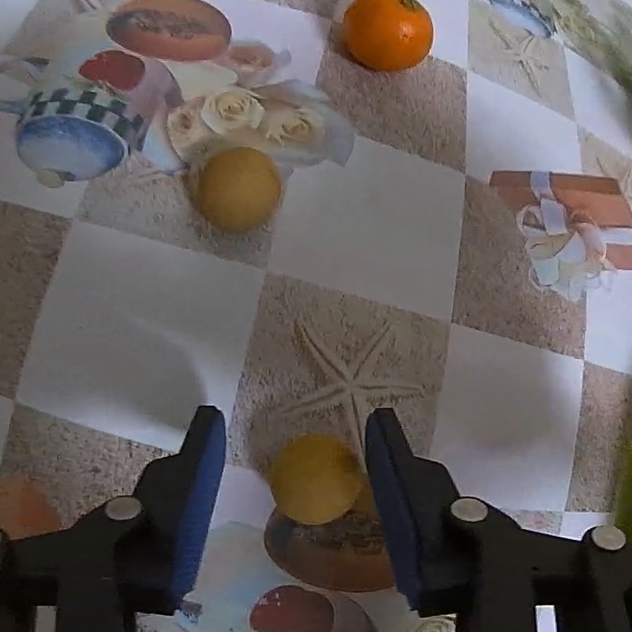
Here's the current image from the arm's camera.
In a mirror-image copy of the picture, is the orange near (387,26) farther right than the small brown-yellow fruit near (237,191)?
a. yes
b. no
b
The arm nudges the small brown-yellow fruit near (237,191) directly toward the orange near (387,26). In which image direction does the small brown-yellow fruit near (237,191) move, right or left?
a. right
b. left
a
